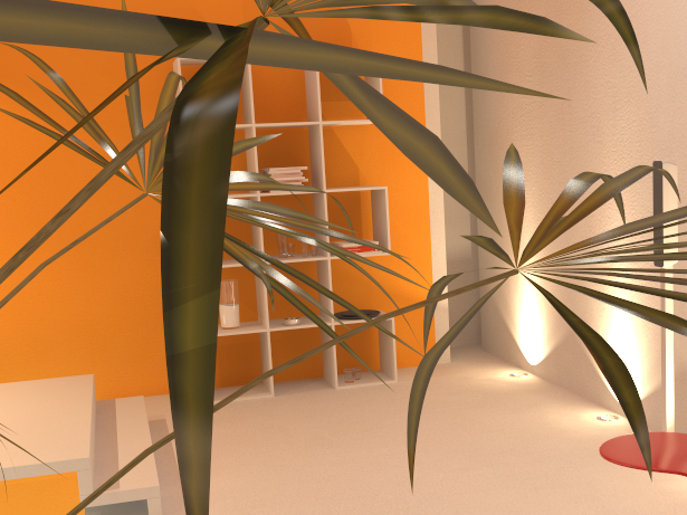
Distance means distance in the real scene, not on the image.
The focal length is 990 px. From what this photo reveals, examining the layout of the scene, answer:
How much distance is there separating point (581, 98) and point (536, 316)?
56.4 inches

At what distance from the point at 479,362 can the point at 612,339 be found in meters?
1.59

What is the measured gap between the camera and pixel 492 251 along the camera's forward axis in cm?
120

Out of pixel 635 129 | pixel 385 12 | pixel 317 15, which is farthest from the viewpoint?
pixel 635 129

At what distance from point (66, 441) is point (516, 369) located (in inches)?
124

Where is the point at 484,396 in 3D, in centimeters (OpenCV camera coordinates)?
(81, 80, 564)

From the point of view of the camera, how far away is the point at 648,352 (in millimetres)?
4734

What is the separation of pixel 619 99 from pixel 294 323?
7.63ft

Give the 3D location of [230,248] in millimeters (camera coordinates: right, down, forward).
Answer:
(-181, -14, 1615)

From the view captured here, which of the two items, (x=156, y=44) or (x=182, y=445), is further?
(x=156, y=44)

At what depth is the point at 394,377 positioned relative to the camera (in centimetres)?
612

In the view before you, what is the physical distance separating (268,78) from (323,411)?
82.6 inches

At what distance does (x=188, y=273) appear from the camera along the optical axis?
28 cm

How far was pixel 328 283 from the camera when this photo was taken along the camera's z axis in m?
5.99

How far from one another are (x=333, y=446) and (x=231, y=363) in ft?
5.30

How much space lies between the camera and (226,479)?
442 centimetres

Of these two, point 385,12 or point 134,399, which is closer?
point 385,12

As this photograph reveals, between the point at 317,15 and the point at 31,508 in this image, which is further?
the point at 31,508

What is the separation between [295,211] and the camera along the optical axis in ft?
6.50

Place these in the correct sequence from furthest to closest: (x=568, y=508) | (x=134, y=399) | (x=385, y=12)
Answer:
(x=134, y=399)
(x=568, y=508)
(x=385, y=12)

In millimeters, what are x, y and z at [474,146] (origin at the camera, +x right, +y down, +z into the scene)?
(933, -787, 7063)

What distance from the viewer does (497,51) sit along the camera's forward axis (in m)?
6.33

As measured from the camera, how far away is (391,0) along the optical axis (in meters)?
0.76
